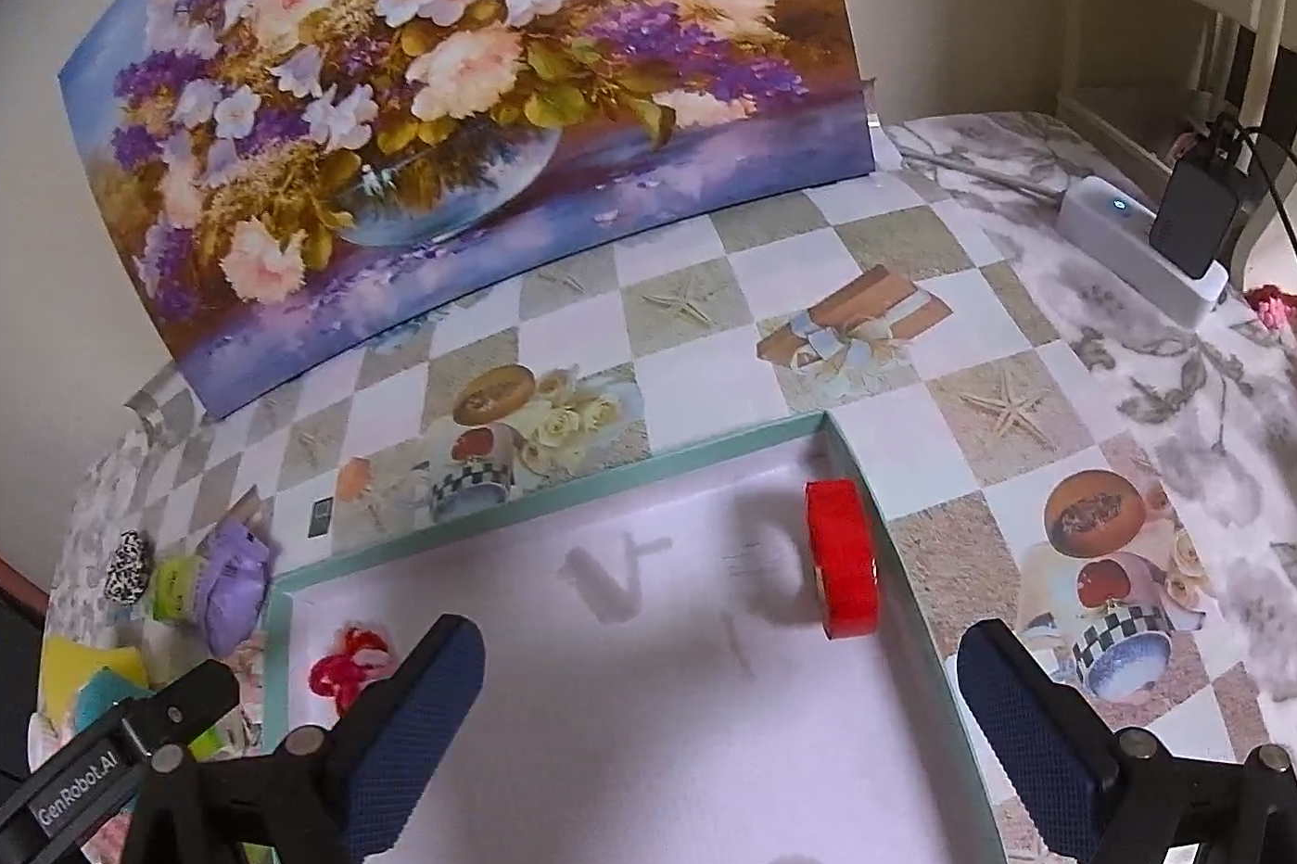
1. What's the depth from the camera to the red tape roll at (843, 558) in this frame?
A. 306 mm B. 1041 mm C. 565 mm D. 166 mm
D.
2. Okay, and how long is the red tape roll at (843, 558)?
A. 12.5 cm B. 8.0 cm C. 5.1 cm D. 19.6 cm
C.
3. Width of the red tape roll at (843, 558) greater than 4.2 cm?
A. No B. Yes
A.
